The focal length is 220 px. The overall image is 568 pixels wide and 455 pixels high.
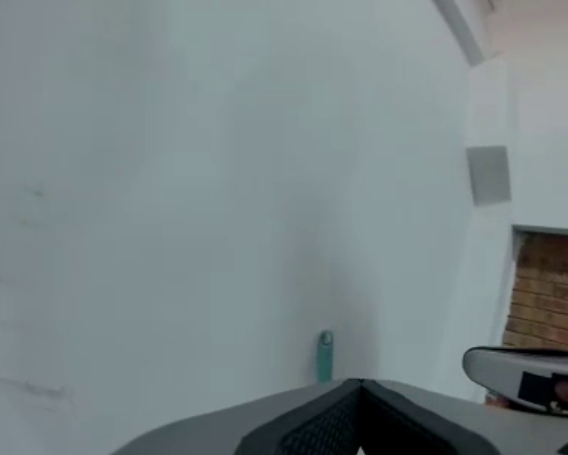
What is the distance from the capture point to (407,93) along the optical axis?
0.442 meters

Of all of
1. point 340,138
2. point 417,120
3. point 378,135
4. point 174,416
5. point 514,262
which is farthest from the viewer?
point 514,262

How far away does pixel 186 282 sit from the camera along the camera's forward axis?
252 millimetres

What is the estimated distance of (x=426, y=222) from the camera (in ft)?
1.586

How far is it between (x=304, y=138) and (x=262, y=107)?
7.0cm

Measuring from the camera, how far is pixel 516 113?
58.0 centimetres

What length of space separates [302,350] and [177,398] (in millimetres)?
188

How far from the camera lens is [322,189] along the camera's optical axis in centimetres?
33.7

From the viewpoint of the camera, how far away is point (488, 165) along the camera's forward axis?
562 millimetres

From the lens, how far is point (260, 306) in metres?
0.292

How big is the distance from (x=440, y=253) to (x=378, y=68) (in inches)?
19.24

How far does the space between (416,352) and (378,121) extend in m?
0.584

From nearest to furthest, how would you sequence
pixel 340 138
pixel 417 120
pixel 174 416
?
1. pixel 174 416
2. pixel 340 138
3. pixel 417 120

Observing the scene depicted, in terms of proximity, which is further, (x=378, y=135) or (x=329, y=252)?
(x=378, y=135)

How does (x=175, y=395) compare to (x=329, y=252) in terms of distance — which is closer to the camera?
(x=175, y=395)

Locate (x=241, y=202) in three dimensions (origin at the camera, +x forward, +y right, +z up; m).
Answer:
(0.283, -0.051, 0.030)

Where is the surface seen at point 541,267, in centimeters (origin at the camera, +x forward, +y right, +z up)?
(48.3, 94.7, -10.4)

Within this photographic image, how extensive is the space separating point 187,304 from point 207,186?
0.433 feet

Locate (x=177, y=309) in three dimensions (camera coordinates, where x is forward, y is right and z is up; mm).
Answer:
(245, -123, -85)

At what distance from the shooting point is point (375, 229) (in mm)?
395

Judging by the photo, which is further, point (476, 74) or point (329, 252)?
point (476, 74)

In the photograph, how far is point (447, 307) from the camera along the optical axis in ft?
1.838

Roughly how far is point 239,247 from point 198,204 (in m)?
0.069
